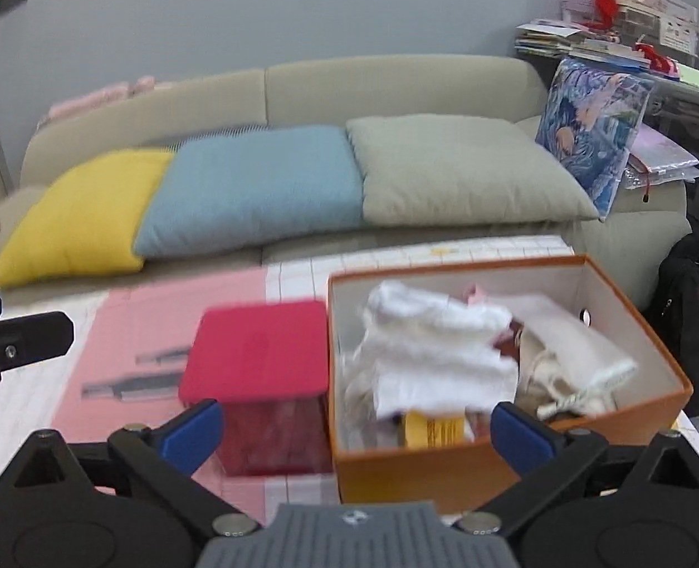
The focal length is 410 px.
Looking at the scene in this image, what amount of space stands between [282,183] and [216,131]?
660 millimetres

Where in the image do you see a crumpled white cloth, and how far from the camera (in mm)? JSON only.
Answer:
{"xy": [438, 353], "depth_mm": 305}

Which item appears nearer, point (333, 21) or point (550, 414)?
point (550, 414)

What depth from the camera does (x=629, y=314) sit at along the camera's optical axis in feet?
1.114

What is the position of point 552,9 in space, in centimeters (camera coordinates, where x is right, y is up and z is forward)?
(78.9, 110.1, 124.8)

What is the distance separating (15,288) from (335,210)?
2.383 ft

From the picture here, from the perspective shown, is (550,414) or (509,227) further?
(509,227)

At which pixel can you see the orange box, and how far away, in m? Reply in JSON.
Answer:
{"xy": [477, 473], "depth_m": 0.265}

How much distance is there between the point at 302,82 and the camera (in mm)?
1210

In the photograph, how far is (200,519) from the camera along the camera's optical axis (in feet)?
0.178

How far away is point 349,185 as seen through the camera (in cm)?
71.1

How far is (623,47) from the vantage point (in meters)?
0.864

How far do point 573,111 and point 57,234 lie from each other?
111.9 cm

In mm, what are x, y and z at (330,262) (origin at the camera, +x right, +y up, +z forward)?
(-30, 34, 649)

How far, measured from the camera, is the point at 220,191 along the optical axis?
0.701 m

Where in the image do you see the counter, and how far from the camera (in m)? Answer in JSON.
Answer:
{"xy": [87, 320], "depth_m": 0.576}

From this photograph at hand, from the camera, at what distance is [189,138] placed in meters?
1.152

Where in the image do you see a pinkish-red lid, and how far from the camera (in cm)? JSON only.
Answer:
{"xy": [259, 351], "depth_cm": 32.6}

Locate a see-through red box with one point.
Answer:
[276,431]

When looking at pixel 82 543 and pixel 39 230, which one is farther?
pixel 39 230

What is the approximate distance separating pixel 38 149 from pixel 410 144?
1335mm

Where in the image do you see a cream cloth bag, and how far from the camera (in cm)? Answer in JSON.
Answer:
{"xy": [577, 359], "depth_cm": 31.3}

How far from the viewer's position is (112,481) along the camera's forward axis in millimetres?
73
